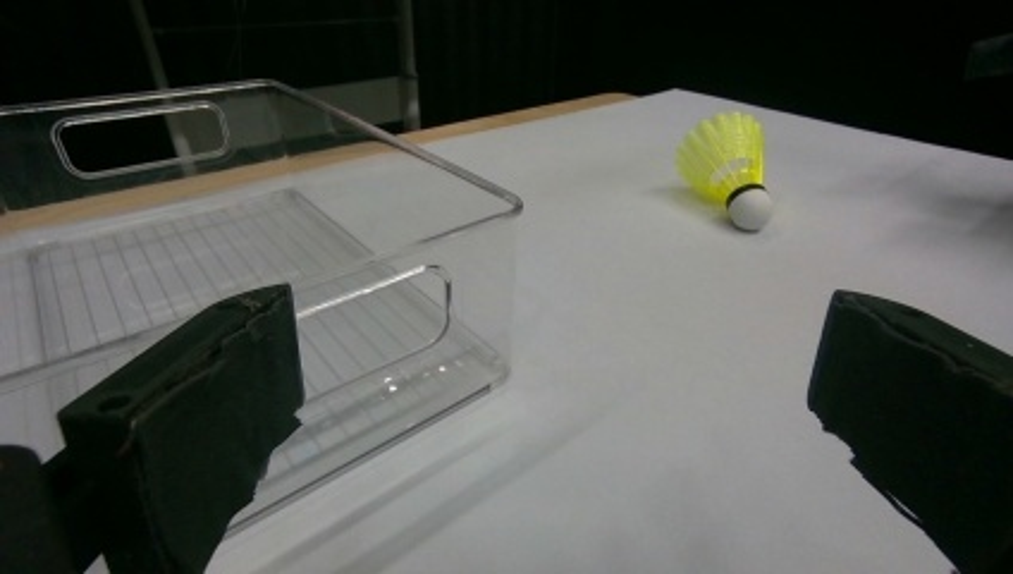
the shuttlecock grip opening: 52 mm.
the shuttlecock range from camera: 353 mm.
